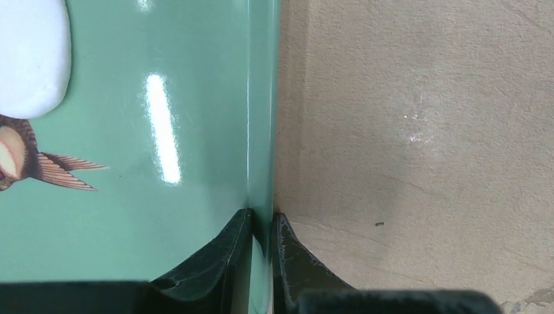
Prompt: From the camera's viewpoint, is point (444, 273) closer in than point (23, 7)?
Response: No

Prompt: Give an estimate of the distance between point (138, 265) and point (48, 109). Report lengths in centimetres. A rough figure will do. Number only.
Response: 8

Prompt: Which of point (519, 106) and point (0, 167) is at the front, depth-wise?
Response: point (519, 106)

